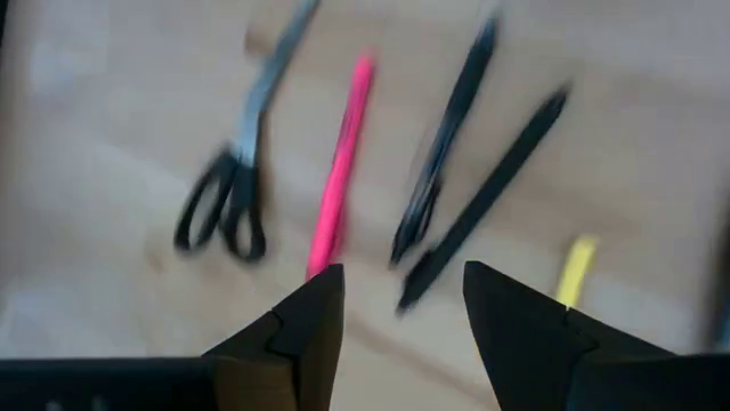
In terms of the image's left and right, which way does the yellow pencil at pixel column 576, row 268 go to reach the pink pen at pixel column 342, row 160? left
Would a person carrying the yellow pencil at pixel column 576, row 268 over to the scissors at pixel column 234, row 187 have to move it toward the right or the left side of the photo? left
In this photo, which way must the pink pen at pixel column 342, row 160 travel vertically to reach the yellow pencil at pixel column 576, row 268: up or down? down
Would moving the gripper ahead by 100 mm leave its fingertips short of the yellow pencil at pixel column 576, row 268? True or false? False
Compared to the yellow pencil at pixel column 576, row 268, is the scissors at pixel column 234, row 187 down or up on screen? up
